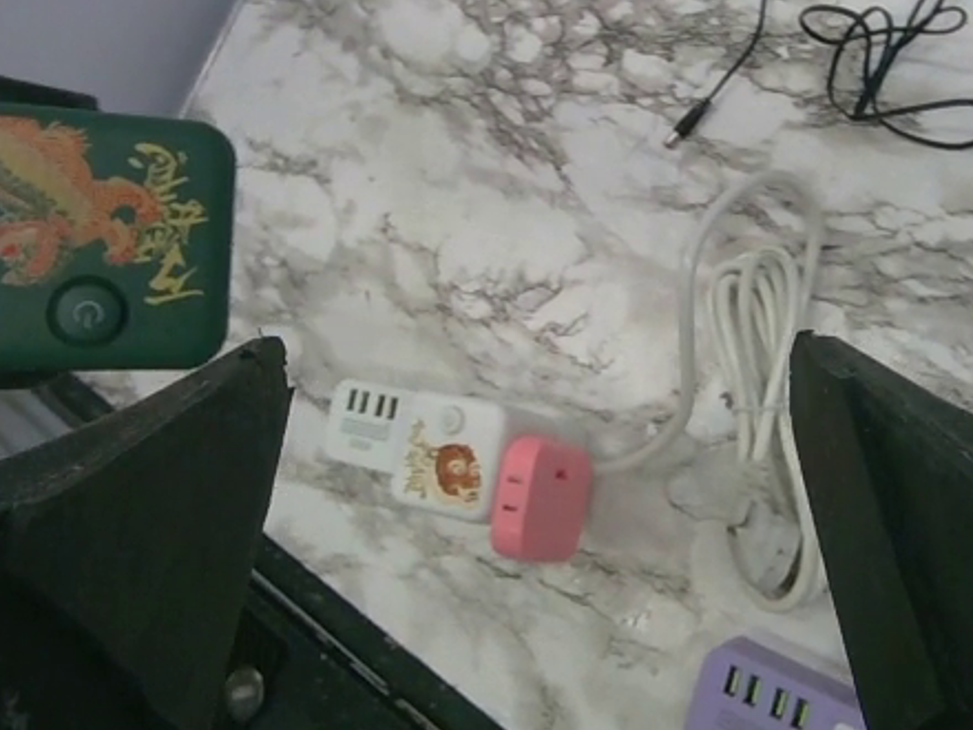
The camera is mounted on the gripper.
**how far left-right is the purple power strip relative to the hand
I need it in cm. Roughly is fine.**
right 9 centimeters

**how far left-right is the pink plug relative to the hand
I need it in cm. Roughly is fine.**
left 1 centimeter

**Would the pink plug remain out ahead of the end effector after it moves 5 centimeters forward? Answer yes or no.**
yes

